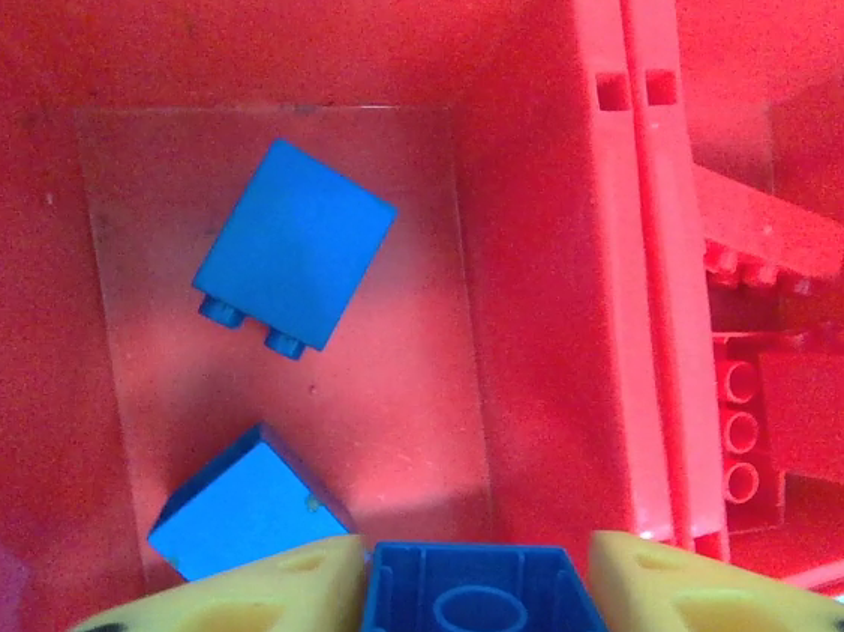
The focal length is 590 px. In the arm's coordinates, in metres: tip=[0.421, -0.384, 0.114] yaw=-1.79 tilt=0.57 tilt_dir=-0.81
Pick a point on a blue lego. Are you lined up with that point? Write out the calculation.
Blue lego: pixel (285, 265)
Spot straight below the gripper: (475, 566)
Error right in the picture ≈ -0.027 m
Error up in the picture ≈ 0.053 m
Picture right, in the arm's axes = (cos(yaw), sin(yaw)) = (cos(-1.79), sin(-1.79)) = (-0.217, -0.976)
Picture up, in the arm's axes = (-sin(yaw), cos(yaw)) = (0.976, -0.217)
Move = error right × picture right + error up × picture up = -0.027 × (-0.217, -0.976) + 0.053 × (0.976, -0.217) = (0.058, 0.015) m
New position = tip + move = (0.421, -0.384) + (0.058, 0.015) = (0.479, -0.369) m
Length of the move = √(0.058² + 0.015²) = 0.060 m
Lined up (within 0.02 m)? 0.060 ≥ 0.02, so no
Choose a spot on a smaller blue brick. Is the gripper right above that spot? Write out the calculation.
Smaller blue brick: pixel (255, 505)
Spot straight below the gripper: (475, 566)
Error right in the picture ≈ -0.034 m
Error up in the picture ≈ 0.000 m
Picture right, in the arm's axes = (cos(yaw), sin(yaw)) = (cos(-1.79), sin(-1.79)) = (-0.217, -0.976)
Picture up, in the arm's axes = (-sin(yaw), cos(yaw)) = (0.976, -0.217)
Move = error right × picture right + error up × picture up = -0.034 × (-0.217, -0.976) + 0.000 × (0.976, -0.217) = (0.007, 0.033) m
New position = tip + move = (0.421, -0.384) + (0.007, 0.033) = (0.428, -0.351) m
Length of the move = √(0.007² + 0.033²) = 0.034 m
Lined up (within 0.02 m)? 0.034 ≥ 0.02, so no
